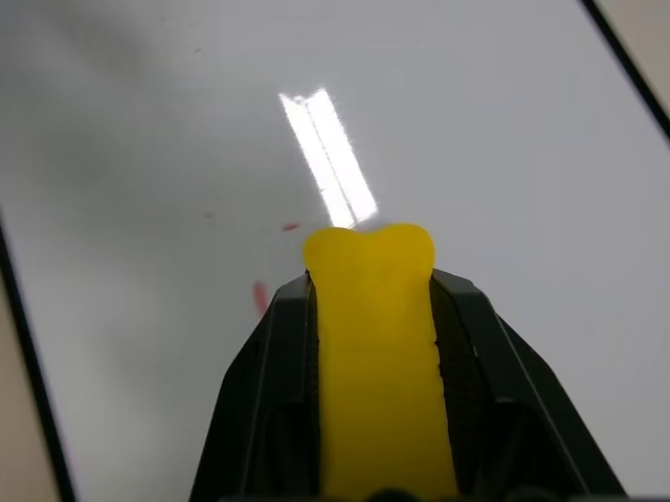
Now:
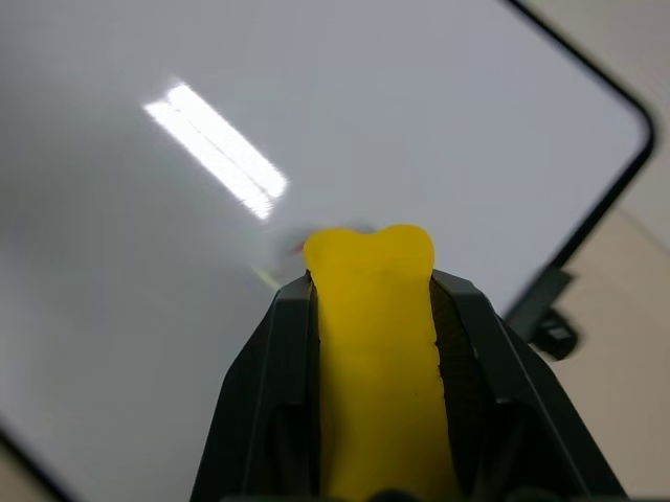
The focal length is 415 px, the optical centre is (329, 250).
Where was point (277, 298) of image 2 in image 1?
on the gripper
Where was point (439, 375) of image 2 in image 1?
on the gripper
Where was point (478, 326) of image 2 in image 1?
on the gripper
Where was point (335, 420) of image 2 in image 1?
moved
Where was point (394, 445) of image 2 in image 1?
moved
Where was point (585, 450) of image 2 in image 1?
on the gripper
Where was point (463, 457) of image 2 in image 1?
on the gripper
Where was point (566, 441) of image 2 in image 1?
on the gripper
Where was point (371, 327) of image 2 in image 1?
moved
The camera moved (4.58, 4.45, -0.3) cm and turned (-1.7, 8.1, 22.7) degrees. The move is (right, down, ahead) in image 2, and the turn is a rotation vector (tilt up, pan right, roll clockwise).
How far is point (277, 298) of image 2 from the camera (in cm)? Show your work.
In image 1: it moves with the camera, so can't triangulate
Depth ≈ 8.5 cm
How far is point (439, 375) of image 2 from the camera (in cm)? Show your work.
In image 1: it moves with the camera, so can't triangulate
Depth ≈ 8.1 cm
